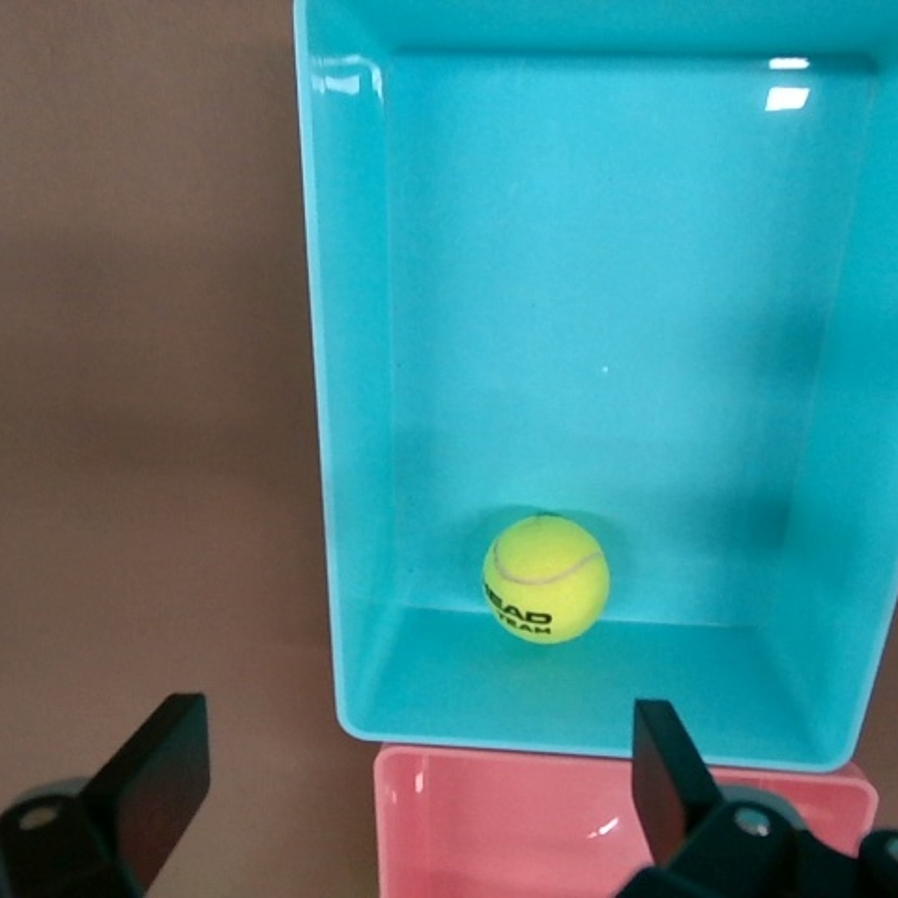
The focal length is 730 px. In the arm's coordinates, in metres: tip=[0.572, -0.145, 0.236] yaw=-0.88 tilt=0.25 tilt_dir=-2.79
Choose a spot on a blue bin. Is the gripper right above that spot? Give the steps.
Blue bin: pixel (322, 375)
Going straight down, the gripper lands at: (486, 409)
Gap right in the picture ≈ -0.059 m
Gap up in the picture ≈ 0.043 m
Picture right, in the arm's axes = (cos(yaw), sin(yaw)) = (cos(-0.88), sin(-0.88)) = (0.637, -0.771)
Picture up, in the arm's axes = (-sin(yaw), cos(yaw)) = (0.771, 0.637)
Move = gap right × picture right + gap up × picture up = -0.059 × (0.637, -0.771) + 0.043 × (0.771, 0.637) = (-0.004, 0.073) m
Target = tip + move = (0.572, -0.145) + (-0.004, 0.073) = (0.568, -0.072) m
Length of the move = √((-0.004)² + 0.073²) = 0.073 m
Lined up (within 0.02 m)? 0.073 ≥ 0.02, so no
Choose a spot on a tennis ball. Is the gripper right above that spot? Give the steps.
Tennis ball: pixel (545, 579)
Going straight down, the gripper lands at: (486, 409)
Gap right in the picture ≈ 0.032 m
Gap up in the picture ≈ -0.072 m
Picture right, in the arm's axes = (cos(yaw), sin(yaw)) = (cos(-0.88), sin(-0.88)) = (0.637, -0.771)
Picture up, in the arm's axes = (-sin(yaw), cos(yaw)) = (0.771, 0.637)
Move = gap right × picture right + gap up × picture up = 0.032 × (0.637, -0.771) + (-0.072) × (0.771, 0.637) = (-0.035, -0.071) m
Target = tip + move = (0.572, -0.145) + (-0.035, -0.071) = (0.537, -0.216) m
Length of the move = √((-0.035)² + (-0.071)²) = 0.079 m
Lined up (within 0.02 m)? 0.079 ≥ 0.02, so no
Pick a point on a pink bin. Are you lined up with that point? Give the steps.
Pink bin: pixel (434, 824)
Going straight down, the gripper lands at: (486, 409)
Gap right in the picture ≈ -0.037 m
Gap up in the picture ≈ -0.301 m
Picture right, in the arm's axes = (cos(yaw), sin(yaw)) = (cos(-0.88), sin(-0.88)) = (0.637, -0.771)
Picture up, in the arm's axes = (-sin(yaw), cos(yaw)) = (0.771, 0.637)
Move = gap right × picture right + gap up × picture up = -0.037 × (0.637, -0.771) + (-0.301) × (0.771, 0.637) = (-0.256, -0.163) m
Target = tip + move = (0.572, -0.145) + (-0.256, -0.163) = (0.316, -0.308) m
Length of the move = √((-0.256)² + (-0.163)²) = 0.303 m
Lined up (within 0.02 m)? 0.303 ≥ 0.02, so no
